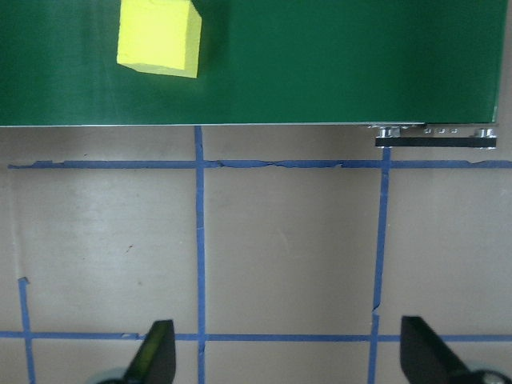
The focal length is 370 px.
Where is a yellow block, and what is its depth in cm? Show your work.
Position in the image: (158, 30)
Opposite edges: (119, 33), (199, 39)
Size in the image = √((199 − 119)² + (39 − 33)²) = 80 px
Actual size ≈ 7.6 cm
Depth = focal length × actual size ÷ size in the image = 370 × 7.6 ÷ 80 = 35.1 cm
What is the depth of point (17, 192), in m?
0.488
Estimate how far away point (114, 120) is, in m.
0.393
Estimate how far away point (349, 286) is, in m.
0.503
